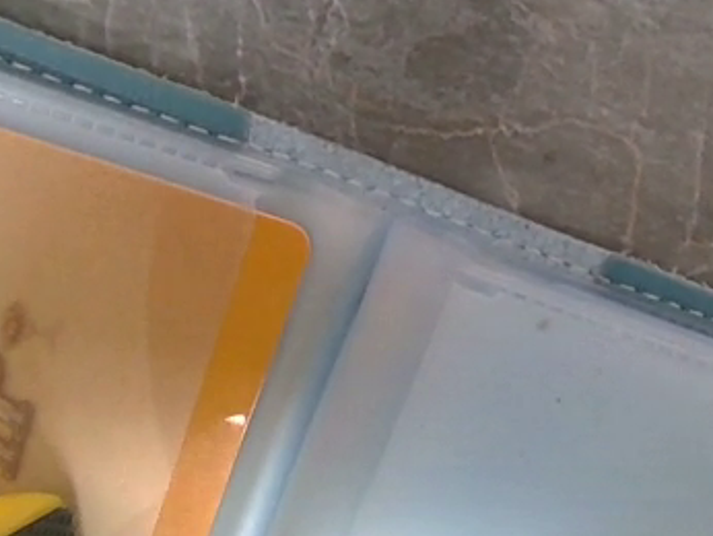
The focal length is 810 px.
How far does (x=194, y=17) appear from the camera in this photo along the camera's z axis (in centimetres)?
8.7

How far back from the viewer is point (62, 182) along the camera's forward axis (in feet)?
0.292

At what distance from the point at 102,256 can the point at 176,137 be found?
0.015 metres

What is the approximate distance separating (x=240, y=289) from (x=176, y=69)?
0.025 m

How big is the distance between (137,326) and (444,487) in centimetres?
4.0

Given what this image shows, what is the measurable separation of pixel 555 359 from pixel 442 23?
1.58 inches

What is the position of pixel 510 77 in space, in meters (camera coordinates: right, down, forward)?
(0.017, -0.021, 0.087)

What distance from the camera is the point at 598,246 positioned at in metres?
0.093

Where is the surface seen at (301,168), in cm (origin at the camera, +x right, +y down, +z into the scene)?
(-0.6, -1.1, 9.0)

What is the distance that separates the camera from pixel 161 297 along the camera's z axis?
0.301 feet

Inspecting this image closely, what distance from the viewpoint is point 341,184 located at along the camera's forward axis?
90mm

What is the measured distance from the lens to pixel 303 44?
8.7 centimetres

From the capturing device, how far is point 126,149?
0.291 feet

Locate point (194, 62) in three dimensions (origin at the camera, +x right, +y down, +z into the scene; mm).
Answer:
(-17, -22, 88)

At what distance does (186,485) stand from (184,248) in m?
0.029

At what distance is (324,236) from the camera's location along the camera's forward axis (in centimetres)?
9.0

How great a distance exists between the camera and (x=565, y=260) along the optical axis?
0.093 metres

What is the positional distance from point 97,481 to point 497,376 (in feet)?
0.157
